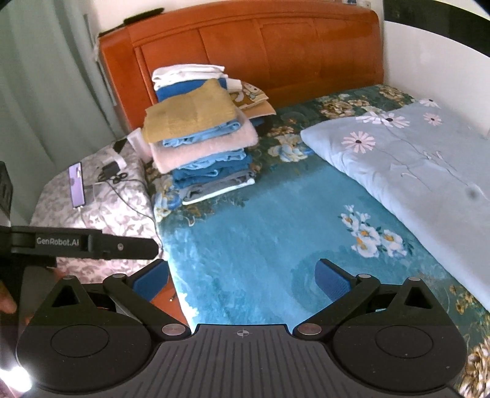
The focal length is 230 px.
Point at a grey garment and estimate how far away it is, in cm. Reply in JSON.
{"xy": [196, 191], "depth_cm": 72.1}
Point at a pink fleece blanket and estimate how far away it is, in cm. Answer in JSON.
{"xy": [167, 159], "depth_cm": 62.6}
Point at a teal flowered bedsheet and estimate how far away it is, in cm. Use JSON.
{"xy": [244, 250], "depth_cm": 59.0}
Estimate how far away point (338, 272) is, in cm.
9.9
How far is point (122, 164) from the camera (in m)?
0.805
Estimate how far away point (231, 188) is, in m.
0.748
